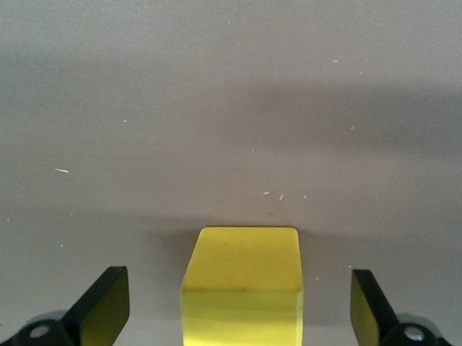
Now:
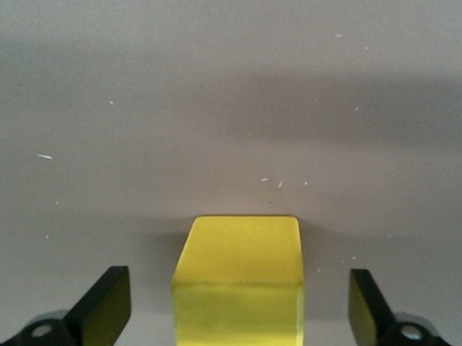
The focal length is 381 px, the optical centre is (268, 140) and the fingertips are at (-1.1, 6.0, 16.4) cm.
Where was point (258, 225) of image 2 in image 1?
[260, 236]
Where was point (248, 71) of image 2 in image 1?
[252, 87]
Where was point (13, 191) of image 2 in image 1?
[30, 203]
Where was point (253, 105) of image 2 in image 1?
[257, 122]
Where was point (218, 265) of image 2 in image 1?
[223, 273]
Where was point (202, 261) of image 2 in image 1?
[208, 269]
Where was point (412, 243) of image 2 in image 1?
[407, 250]
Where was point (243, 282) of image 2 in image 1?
[247, 289]
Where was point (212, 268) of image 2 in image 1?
[217, 276]
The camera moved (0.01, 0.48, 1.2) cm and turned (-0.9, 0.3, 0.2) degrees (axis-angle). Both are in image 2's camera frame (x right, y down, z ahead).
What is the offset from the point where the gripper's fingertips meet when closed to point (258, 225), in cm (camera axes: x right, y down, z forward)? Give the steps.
Match in image 1: (260, 236)
Lens distortion: small
Corrected for the turn = (260, 236) rotated by (0.9, -0.3, -0.2) degrees = (258, 230)
Parallax in y = 230 − 225 = 5 px, too small to triangulate
Depth by eye ≈ 17.4 cm
Right of the camera = (x − centre x) × depth ÷ focal length = (258 − 268) × 17.4 ÷ 381 = -0.5 cm
Down from the camera = (y − centre y) × depth ÷ focal length = (225 − 140) × 17.4 ÷ 381 = 3.9 cm
Offset = (right, down, depth) − fingertips = (-0.5, 3.9, 17.4) − (-1.1, 6.0, 16.4) = (0.6, -2.1, 1.0) cm
Between the fingers? no
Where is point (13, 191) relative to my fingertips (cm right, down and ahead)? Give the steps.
Match in image 1: (30, 203)
Lens distortion: small, but the point shifts too little to triangulate reliably
Depth by eye ≈ 17.9 cm
Right of the camera = (x − centre x) × depth ÷ focal length = (13 − 268) × 17.9 ÷ 381 = -12.0 cm
Down from the camera = (y − centre y) × depth ÷ focal length = (191 − 140) × 17.9 ÷ 381 = 2.4 cm
Offset = (right, down, depth) − fingertips = (-12.0, 2.4, 17.9) − (-1.1, 6.0, 16.4) = (-10.9, -3.6, 1.5) cm
Between the fingers? no
